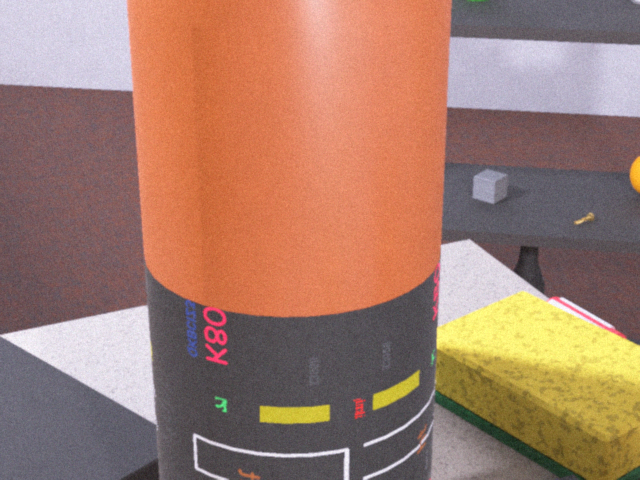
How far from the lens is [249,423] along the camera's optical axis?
343 mm

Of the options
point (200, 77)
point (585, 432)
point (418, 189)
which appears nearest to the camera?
point (200, 77)

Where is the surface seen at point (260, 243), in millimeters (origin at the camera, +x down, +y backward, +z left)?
(1, -318, 15)

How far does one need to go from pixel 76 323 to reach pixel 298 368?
0.333 m

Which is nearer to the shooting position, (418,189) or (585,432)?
(418,189)

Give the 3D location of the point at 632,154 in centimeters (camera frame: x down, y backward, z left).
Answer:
(-20.9, -300.8, -76.6)

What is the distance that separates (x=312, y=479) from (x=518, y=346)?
0.229 metres

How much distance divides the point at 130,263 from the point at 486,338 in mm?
1955

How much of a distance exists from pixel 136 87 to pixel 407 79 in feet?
0.241

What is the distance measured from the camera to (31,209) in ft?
8.897

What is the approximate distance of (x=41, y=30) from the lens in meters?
3.438

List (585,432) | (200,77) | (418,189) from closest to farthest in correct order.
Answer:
(200,77) < (418,189) < (585,432)

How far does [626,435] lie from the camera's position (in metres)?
0.499

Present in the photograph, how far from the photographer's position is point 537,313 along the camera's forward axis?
586 millimetres

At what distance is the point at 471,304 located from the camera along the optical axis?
66.2cm

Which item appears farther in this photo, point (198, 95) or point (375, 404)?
point (375, 404)

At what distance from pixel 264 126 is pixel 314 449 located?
97 mm

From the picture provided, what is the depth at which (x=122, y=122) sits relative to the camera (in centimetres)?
322.8

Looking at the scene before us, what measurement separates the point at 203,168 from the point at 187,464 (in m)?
0.097

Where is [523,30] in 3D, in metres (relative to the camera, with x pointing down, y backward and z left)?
(-0.286, -1.676, -0.278)

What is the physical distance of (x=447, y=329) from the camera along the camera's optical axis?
1.877 ft

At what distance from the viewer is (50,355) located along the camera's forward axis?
61.4 cm
